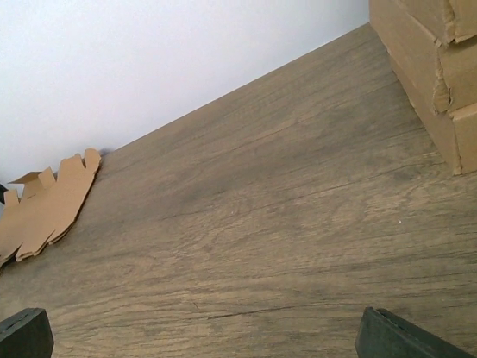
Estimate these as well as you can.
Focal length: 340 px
Operator: Along the approach axis only, how far from the fingertips to the box located at x=439, y=69, in cm?
Robot: Around 14.0 cm to go.
Operator: Work out how much the end effector should move sideways and vertically to point at the box located at x=439, y=69. I need it in cm.
Robot: Shift it 13.7 cm right and 6.2 cm up.
